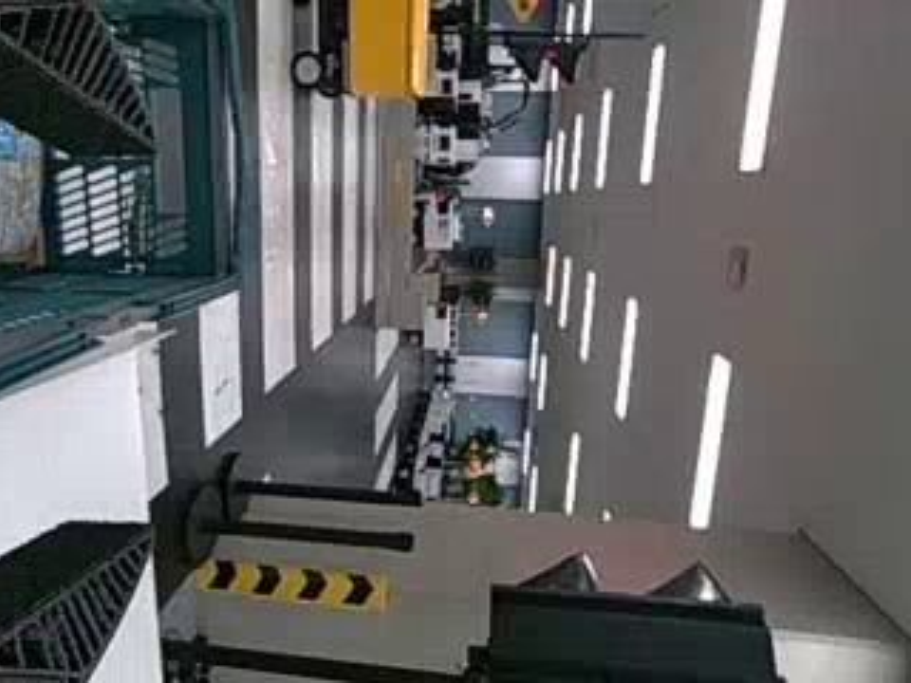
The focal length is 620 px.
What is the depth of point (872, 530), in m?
2.430
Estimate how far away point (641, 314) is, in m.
5.885
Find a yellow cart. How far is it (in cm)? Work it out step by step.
Location: (365, 61)
Edges: (317, 48), (425, 48)
Size in pixels = 425 - 317 = 108 px
Actual size ≈ 60.1 cm
Distance from the camera = focal length · actual size / size in pixels = 620 · 60.1 / 108 = 345.0 cm
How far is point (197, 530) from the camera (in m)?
2.440
